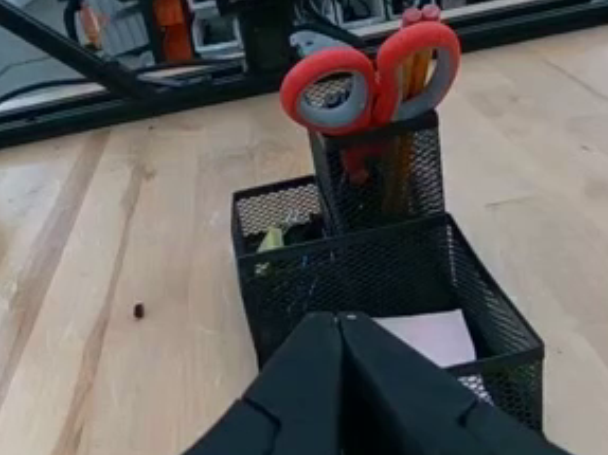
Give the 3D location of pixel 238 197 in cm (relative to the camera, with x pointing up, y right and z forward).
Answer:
(1.8, -4.0, 40.9)

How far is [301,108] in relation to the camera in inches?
10.84

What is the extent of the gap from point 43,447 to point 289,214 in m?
0.19

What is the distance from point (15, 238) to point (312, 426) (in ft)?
1.56

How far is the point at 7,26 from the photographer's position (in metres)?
0.64

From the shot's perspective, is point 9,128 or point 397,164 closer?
point 397,164

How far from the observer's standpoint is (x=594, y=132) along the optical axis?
0.49 metres

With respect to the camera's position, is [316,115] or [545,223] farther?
[545,223]

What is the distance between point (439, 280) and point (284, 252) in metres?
0.08

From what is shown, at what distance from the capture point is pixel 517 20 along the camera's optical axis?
0.70m

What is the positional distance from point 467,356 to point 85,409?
178 mm

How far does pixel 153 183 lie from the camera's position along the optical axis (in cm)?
54.0

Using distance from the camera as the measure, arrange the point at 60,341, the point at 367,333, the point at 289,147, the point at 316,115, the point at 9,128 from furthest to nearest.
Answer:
1. the point at 9,128
2. the point at 289,147
3. the point at 60,341
4. the point at 316,115
5. the point at 367,333

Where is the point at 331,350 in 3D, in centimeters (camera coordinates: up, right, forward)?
(-1.6, 0.3, 8.8)

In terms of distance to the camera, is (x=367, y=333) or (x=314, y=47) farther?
(x=314, y=47)

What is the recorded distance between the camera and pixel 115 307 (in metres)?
0.39

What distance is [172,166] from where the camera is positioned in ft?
1.85

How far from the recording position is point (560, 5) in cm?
72.9

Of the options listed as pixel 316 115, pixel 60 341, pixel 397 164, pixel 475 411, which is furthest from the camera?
pixel 60 341

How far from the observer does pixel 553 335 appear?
318mm

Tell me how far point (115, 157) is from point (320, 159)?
324mm

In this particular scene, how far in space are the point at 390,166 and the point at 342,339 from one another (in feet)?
0.77

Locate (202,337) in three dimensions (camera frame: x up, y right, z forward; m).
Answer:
(-0.058, -0.054, 0.358)
